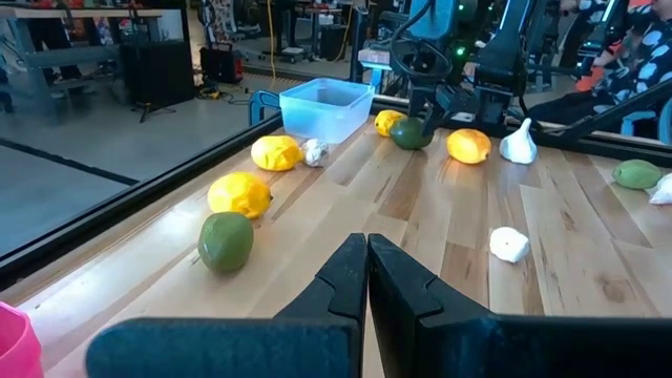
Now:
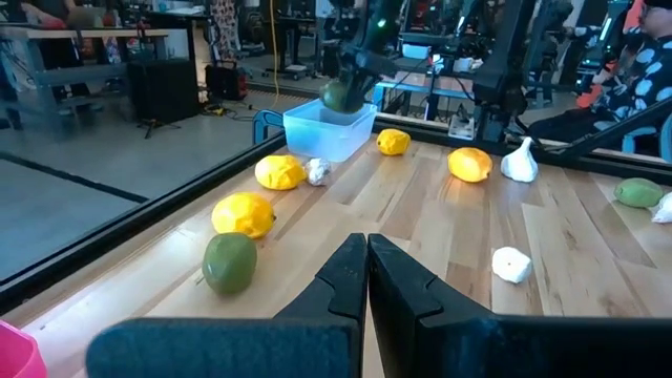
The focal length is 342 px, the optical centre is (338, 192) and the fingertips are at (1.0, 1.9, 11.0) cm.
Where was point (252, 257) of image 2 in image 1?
[248, 236]
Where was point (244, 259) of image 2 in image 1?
[240, 239]
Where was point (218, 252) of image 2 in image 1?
[214, 232]
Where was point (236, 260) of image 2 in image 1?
[232, 240]
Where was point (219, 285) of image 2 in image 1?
[216, 264]
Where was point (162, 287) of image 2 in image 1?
[158, 267]
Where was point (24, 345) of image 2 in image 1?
[18, 323]
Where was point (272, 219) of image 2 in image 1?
[269, 200]
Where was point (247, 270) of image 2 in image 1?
[243, 250]
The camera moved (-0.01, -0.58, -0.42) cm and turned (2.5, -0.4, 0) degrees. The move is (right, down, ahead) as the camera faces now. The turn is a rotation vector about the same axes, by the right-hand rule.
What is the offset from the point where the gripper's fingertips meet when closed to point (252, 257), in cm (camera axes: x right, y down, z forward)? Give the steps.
Match in image 1: (248, 236)
Lens distortion: small
With the camera's turn undone = (248, 236) rotated by (-2.5, 0.4, 0) degrees = (250, 251)
Shift in y = 251 - 257 = -6 px, too small to triangulate
Estimated depth: about 30.6 cm
Right of the camera = (x - centre x) * depth / focal length = (252 - 338) * 30.6 / 342 = -7.7 cm
Down from the camera = (y - centre y) * depth / focal length = (257 - 192) * 30.6 / 342 = 5.8 cm
Offset = (right, down, depth) - fingertips = (-7.7, 5.8, 30.6) - (1.0, 1.9, 11.0) = (-8.7, 3.9, 19.6) cm
Between the fingers? no
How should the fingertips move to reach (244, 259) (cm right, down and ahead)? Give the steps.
Match in image 1: (240, 239)
Lens distortion: small
With the camera's turn undone = (240, 239) rotated by (-2.5, 0.4, 0) degrees = (242, 254)
Shift in y = 254 - 259 = -5 px, too small to triangulate
Estimated depth: about 29.5 cm
Right of the camera: about -8.2 cm
Down from the camera: about 5.9 cm
Offset = (right, down, depth) - fingertips = (-8.2, 5.9, 29.5) - (1.0, 1.9, 11.0) = (-9.2, 4.0, 18.5) cm
Between the fingers? no
